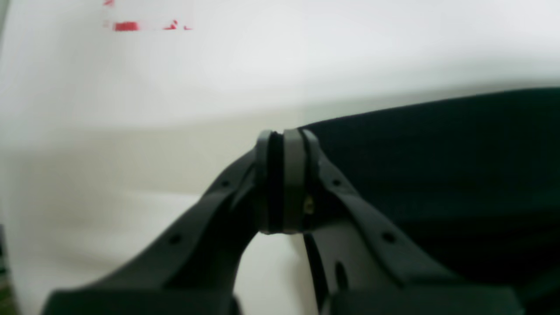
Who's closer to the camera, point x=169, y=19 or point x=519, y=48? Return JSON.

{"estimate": "point x=519, y=48"}

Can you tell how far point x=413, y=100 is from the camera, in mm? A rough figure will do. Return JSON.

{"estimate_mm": 199}

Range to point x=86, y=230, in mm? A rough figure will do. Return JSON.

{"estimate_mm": 240}

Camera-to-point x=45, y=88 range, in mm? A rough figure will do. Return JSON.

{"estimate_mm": 251}

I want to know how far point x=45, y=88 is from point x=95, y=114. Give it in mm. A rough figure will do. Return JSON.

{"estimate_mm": 72}

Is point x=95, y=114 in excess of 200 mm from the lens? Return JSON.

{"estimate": true}

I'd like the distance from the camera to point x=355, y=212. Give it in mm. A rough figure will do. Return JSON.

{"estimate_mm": 71}

